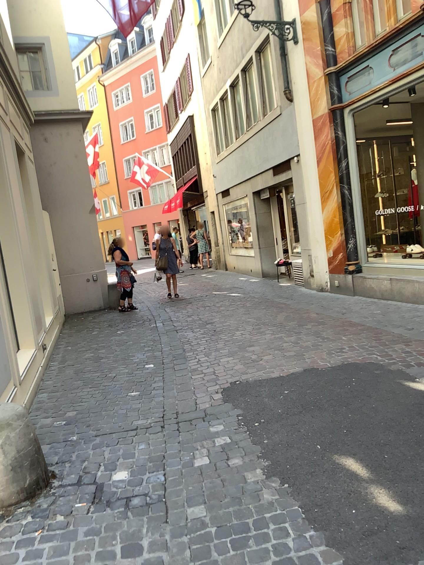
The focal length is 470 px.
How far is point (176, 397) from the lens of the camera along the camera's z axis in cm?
393

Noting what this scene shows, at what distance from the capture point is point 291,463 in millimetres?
2592

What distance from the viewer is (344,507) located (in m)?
2.15

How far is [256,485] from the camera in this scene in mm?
2441

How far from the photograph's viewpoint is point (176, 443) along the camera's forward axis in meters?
3.06

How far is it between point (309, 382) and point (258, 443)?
1.05 m

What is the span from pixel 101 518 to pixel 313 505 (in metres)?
1.03

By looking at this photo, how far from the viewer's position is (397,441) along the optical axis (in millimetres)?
2668

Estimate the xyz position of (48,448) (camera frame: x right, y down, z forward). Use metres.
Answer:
(-1.09, 1.11, 3.16)

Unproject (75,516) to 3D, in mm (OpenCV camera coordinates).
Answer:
(-686, 1174, 2361)

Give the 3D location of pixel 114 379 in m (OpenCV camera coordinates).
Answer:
(-0.95, 0.96, 4.59)

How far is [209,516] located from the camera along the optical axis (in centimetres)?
225

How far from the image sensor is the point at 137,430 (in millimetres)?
3336

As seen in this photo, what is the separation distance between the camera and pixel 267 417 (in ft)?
10.7

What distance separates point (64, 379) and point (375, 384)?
9.66ft
